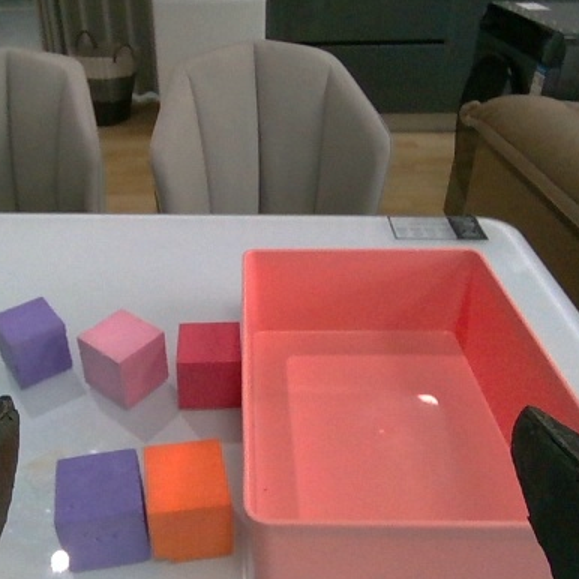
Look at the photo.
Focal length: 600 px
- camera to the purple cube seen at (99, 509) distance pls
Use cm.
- 41.8 cm
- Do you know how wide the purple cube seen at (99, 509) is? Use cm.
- 6.2 cm
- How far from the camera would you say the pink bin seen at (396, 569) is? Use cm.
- 38.7 cm
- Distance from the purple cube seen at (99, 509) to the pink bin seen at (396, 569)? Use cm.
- 20.4 cm
